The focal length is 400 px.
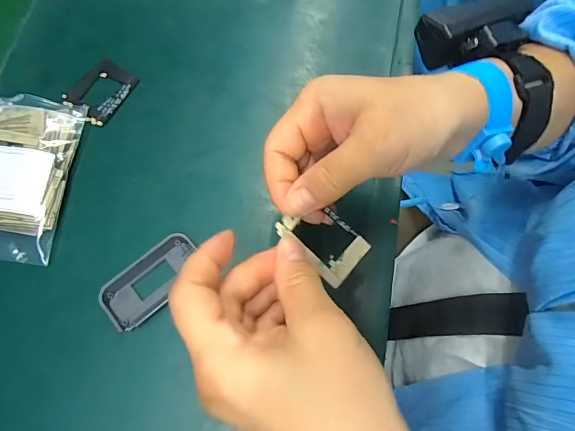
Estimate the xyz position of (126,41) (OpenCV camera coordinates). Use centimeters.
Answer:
(-14.9, -16.0, 37.1)

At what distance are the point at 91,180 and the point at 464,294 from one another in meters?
0.32

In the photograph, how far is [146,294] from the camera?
11.56 inches

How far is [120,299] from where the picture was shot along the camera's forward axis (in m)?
0.29

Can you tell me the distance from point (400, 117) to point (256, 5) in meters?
0.25

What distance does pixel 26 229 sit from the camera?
0.989 ft

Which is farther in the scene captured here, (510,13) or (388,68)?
(388,68)

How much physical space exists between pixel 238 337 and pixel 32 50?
342 millimetres

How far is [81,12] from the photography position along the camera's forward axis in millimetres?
383

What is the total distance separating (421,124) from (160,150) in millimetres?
214

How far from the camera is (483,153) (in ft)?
0.79

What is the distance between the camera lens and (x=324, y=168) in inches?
8.44

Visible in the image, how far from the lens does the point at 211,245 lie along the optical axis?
201 mm

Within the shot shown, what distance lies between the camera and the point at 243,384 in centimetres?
15.9

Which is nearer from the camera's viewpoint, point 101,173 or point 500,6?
point 500,6

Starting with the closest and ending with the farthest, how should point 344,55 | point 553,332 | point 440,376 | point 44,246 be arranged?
1. point 553,332
2. point 44,246
3. point 440,376
4. point 344,55

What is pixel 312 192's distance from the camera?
0.22 meters

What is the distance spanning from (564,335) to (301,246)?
144 millimetres

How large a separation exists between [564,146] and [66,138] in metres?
0.37

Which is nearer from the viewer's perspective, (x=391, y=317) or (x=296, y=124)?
(x=296, y=124)

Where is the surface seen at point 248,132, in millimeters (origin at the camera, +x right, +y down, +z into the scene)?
(-33, -70, 338)

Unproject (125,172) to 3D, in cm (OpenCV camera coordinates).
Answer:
(-13.1, -3.5, 32.6)

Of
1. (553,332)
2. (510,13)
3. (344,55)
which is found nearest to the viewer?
(553,332)
